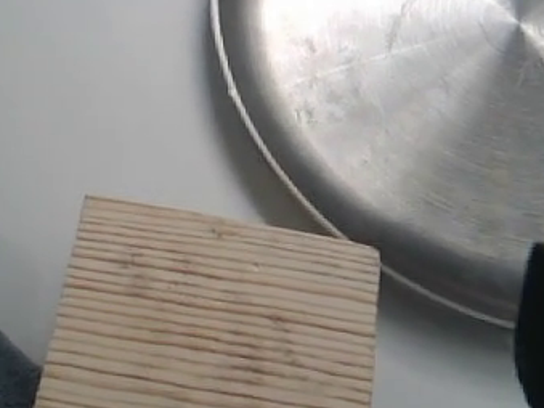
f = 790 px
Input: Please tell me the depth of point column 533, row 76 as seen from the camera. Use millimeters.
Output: 333 mm or so.
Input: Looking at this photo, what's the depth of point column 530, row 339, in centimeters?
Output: I'd say 13 cm.
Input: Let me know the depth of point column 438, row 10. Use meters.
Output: It's 0.34 m away.
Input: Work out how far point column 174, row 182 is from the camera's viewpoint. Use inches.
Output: Depth: 12 in.
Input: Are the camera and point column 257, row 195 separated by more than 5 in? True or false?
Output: True
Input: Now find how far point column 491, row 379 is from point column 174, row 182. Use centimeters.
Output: That's roughly 13 cm.
